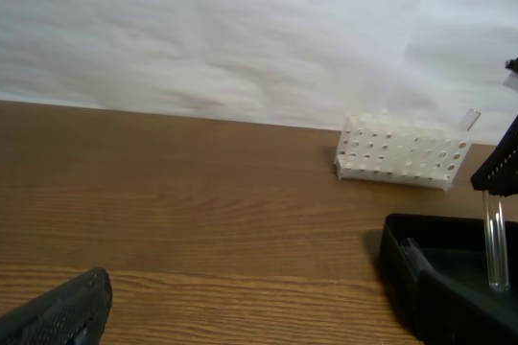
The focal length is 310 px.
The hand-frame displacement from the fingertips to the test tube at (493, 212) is 23.0 centimetres right, 9.9 centimetres down and 19.8 centimetres forward.
